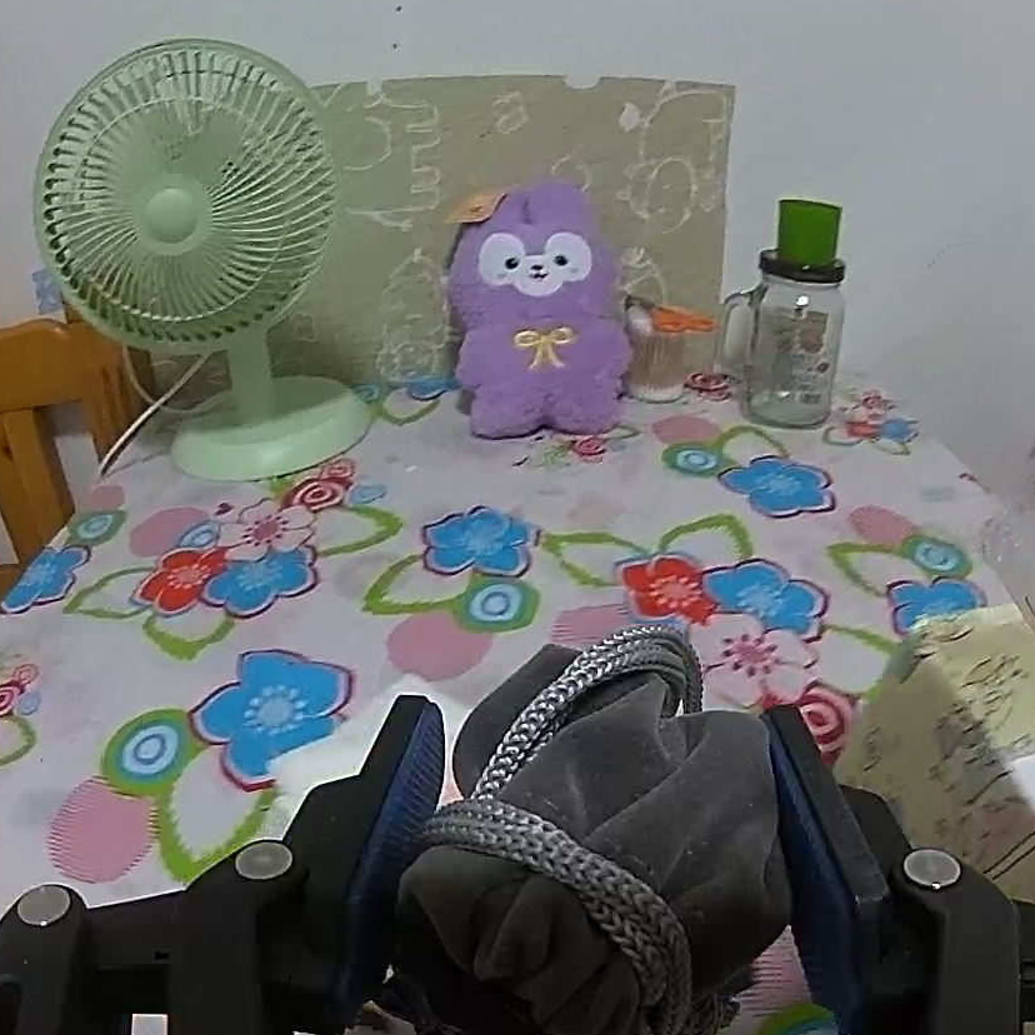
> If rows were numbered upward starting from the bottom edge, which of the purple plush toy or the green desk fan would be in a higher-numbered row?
the green desk fan
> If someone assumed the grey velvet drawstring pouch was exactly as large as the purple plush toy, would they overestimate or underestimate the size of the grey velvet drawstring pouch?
overestimate
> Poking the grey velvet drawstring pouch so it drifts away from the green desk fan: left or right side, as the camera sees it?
left
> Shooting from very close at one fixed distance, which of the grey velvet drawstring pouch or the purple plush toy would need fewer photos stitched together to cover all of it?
the grey velvet drawstring pouch
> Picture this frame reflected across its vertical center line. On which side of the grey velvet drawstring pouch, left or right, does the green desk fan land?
right
